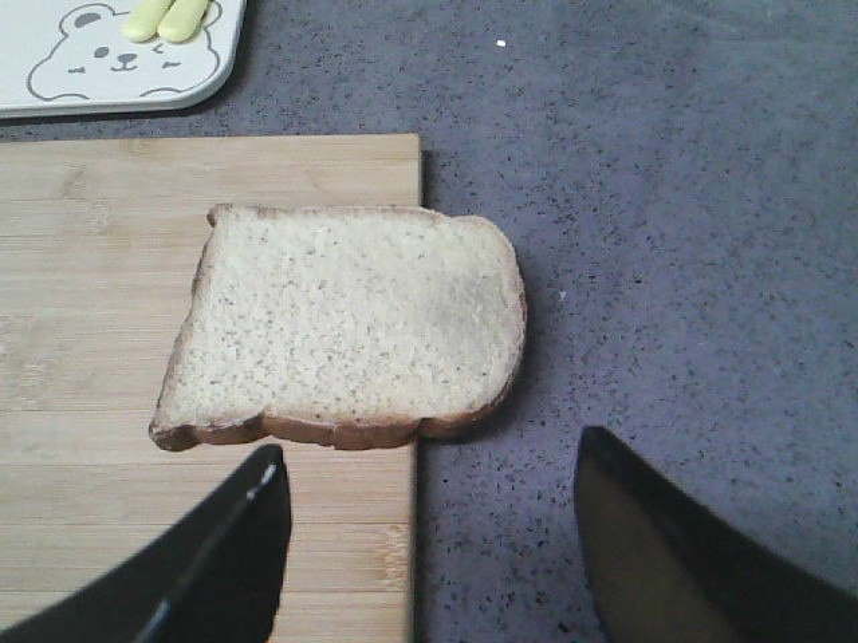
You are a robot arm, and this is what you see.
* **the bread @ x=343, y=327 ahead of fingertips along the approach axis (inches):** 5.7
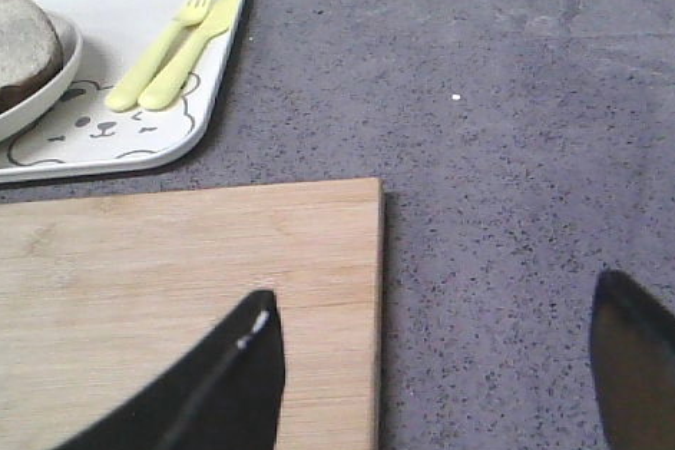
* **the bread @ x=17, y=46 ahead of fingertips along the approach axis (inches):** 13.7
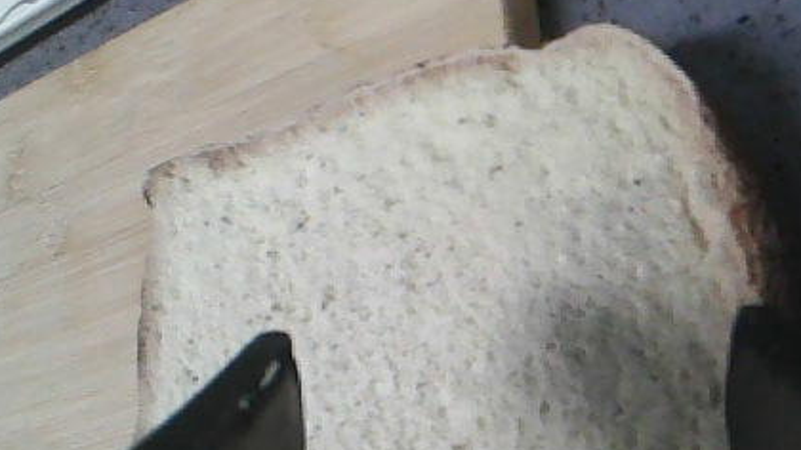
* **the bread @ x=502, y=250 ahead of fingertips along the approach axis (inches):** 2.0
